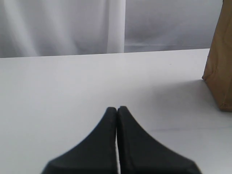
Operator: does the bag at pixel column 221, row 65 fall within 20 cm of gripper tips
Robot: no
